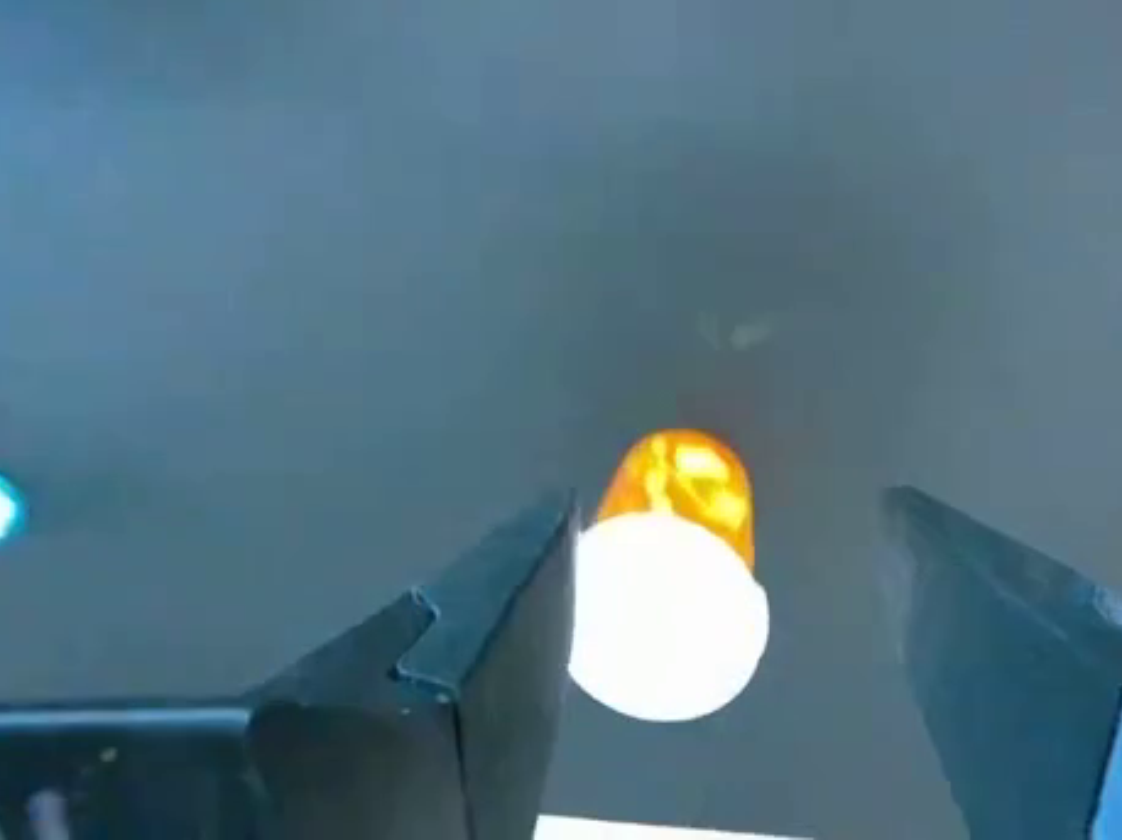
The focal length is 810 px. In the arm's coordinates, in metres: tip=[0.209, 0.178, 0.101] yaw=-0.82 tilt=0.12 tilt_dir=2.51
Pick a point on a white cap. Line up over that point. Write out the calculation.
White cap: at (672, 574)
Spot straight below the gripper: (764, 311)
Error right in the image: about -0.016 m
Error up in the image: about -0.037 m
Image right, in the arm's axes = (cos(yaw), sin(yaw)) = (cos(-0.82), sin(-0.82)) = (0.682, -0.731)
Image up, in the arm's axes = (-sin(yaw), cos(yaw)) = (0.731, 0.682)
Move = error right * image right + error up * image up = -0.016 * (0.682, -0.731) + (-0.037) * (0.731, 0.682) = (-0.038, -0.014) m
New position = tip + move = (0.209, 0.178) + (-0.038, -0.014) = (0.171, 0.164) m
Distance to move = sqrt((-0.038)^2 + (-0.014)^2) = 0.040 m
Lined up already (within 0.02 m)? 0.040 >= 0.02, so no
